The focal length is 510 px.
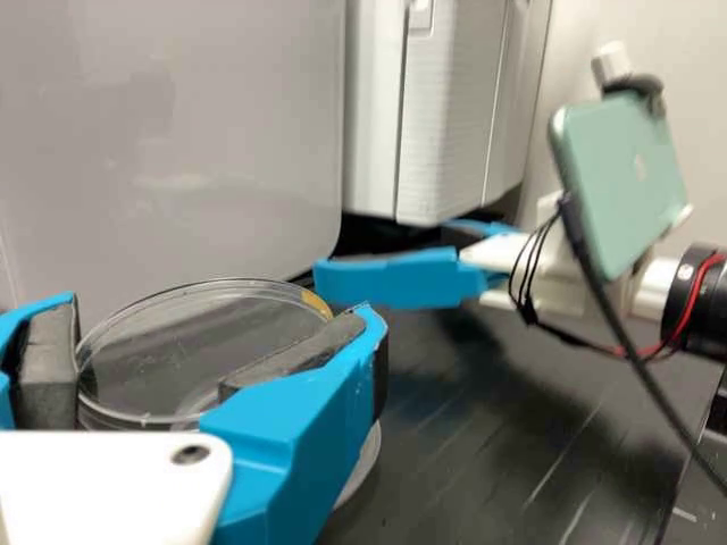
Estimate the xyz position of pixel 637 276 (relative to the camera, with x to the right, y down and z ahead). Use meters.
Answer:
(0.139, 0.004, 0.257)

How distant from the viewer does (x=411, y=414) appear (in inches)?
10.08

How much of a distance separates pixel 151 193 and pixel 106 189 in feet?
0.087

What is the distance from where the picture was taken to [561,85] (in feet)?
2.104

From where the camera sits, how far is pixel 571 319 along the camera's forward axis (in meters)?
0.271

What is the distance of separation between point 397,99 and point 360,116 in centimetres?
3.5

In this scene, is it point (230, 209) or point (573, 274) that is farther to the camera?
point (230, 209)

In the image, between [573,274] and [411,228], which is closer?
[573,274]

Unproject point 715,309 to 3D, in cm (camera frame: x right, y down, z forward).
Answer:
(15.4, 1.8, 22.2)

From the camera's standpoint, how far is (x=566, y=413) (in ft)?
0.860

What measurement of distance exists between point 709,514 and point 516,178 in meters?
0.404

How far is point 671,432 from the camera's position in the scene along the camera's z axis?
0.251 meters

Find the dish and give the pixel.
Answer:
(172, 353)

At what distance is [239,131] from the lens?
336 millimetres

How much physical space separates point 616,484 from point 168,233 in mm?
269

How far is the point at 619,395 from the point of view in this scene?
11.04 inches

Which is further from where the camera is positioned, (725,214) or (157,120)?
(725,214)

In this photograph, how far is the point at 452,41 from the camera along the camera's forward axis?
0.403 meters
